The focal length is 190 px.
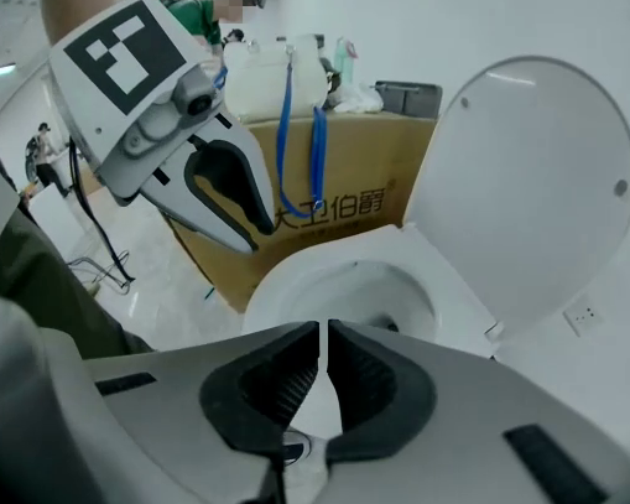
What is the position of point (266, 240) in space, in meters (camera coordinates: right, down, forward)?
(-0.133, -0.029, 0.509)

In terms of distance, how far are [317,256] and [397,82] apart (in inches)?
24.64

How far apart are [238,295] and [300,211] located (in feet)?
1.324

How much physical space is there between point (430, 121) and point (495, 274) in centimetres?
41.1

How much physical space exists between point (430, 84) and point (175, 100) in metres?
0.601

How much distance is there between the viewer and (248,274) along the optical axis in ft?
1.934

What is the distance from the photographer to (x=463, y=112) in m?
0.225

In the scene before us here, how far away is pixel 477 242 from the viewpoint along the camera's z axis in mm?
282

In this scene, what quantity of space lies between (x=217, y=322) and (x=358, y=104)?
0.972m

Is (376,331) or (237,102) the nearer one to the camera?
(376,331)

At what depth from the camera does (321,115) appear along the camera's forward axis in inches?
12.31

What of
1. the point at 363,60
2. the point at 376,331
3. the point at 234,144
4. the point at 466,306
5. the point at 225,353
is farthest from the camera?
the point at 363,60

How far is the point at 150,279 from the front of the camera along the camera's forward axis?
0.853m

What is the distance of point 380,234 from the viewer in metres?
0.447

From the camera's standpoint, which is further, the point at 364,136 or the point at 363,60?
the point at 363,60

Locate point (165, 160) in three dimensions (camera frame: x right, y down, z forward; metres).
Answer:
(-0.105, -0.060, 0.101)

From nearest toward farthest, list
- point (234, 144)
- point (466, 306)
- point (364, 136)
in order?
point (234, 144)
point (466, 306)
point (364, 136)

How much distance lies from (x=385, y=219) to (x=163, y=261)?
3.783 feet

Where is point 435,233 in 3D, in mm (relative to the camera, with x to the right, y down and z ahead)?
(273, -37, 381)

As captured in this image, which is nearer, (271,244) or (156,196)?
(156,196)

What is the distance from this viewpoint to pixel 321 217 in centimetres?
50.3

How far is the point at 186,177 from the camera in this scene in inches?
4.53

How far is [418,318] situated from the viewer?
41.6 centimetres
